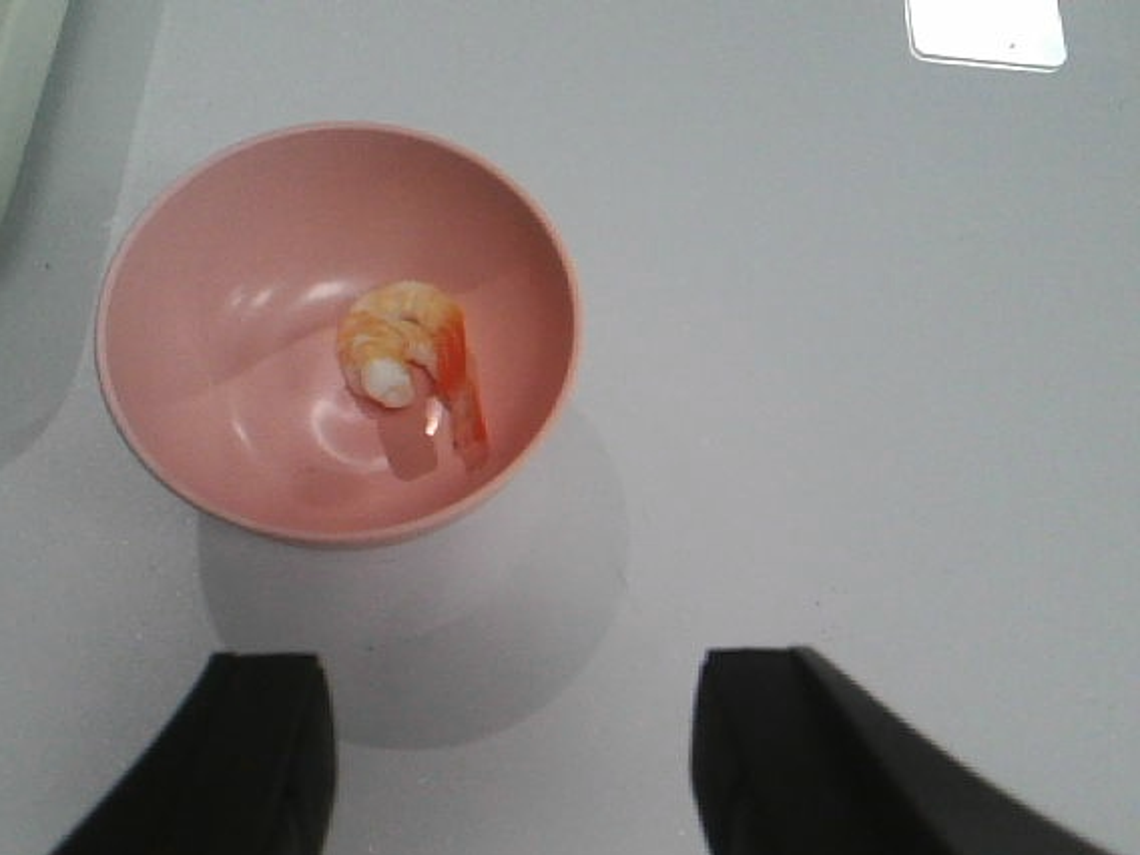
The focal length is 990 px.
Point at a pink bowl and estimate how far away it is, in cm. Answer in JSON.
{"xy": [231, 281], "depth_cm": 31.3}
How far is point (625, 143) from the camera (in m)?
0.380
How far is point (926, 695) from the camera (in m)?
0.305
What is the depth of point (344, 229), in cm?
32.1
